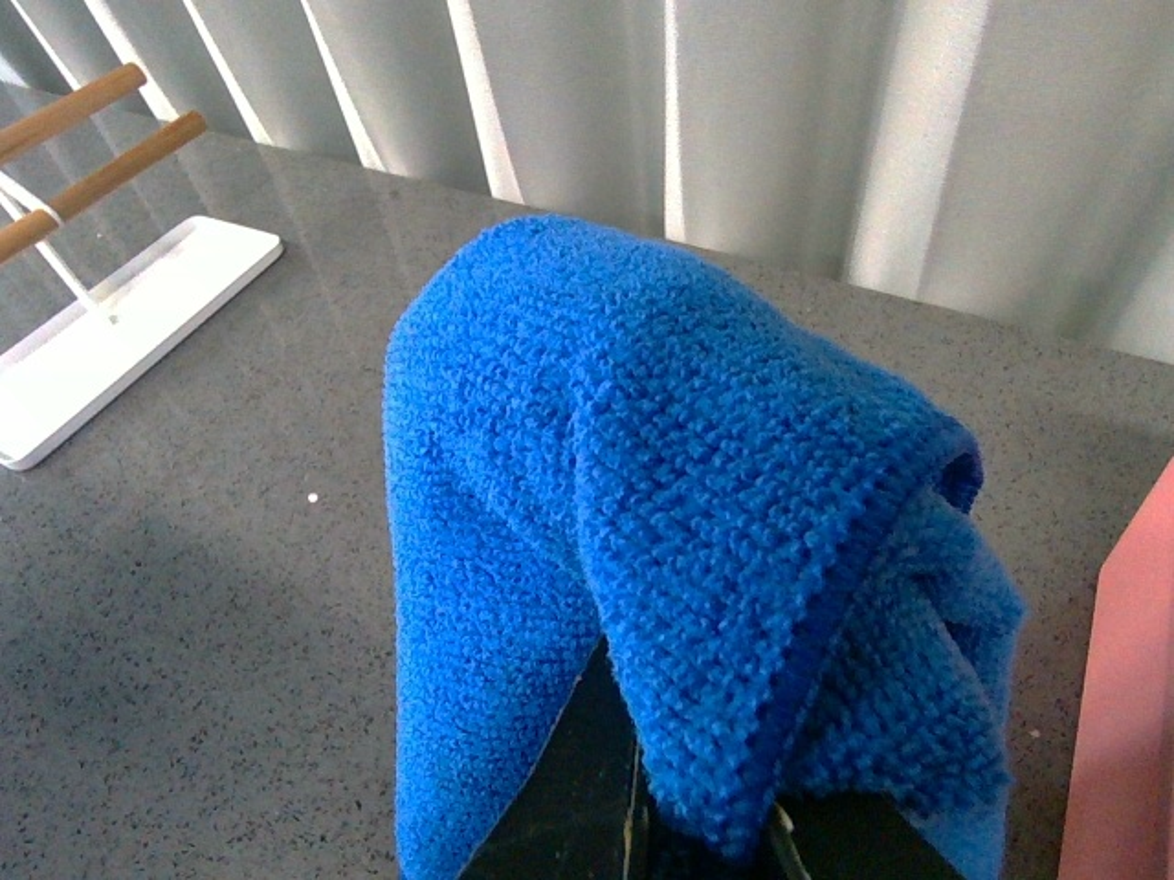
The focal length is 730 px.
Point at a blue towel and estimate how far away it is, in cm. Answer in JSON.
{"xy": [633, 459], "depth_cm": 7.2}
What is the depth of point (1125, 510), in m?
0.353
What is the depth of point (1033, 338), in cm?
43.5
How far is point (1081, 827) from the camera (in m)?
0.248
